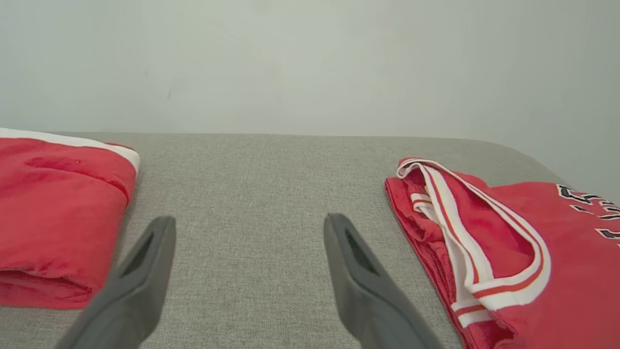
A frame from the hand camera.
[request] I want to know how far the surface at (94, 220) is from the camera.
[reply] approx. 224 mm
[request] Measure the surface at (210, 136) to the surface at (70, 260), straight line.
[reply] approx. 283 mm
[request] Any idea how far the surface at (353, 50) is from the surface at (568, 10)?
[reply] approx. 337 mm
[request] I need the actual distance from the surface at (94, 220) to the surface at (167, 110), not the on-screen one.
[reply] approx. 443 mm
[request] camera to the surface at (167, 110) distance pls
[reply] approx. 630 mm
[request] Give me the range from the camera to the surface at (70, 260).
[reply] approx. 192 mm
